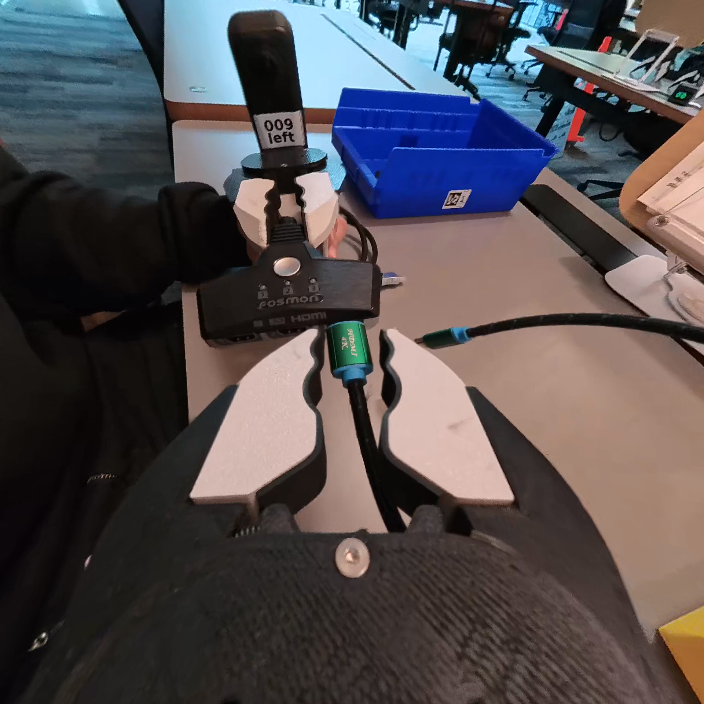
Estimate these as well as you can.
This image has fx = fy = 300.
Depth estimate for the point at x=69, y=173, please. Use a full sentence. Seen from the camera, the point at x=69, y=173 lies at a depth of 1.61 m.
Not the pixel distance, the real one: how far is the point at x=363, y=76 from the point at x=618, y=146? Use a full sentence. The actual distance between the point at x=363, y=76 and the point at x=618, y=146 is close to 3.89 m.
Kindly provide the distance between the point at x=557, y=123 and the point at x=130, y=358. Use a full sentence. Measured in 3D, the distance from the point at x=557, y=123 to the point at x=130, y=358 is 2.99 m.
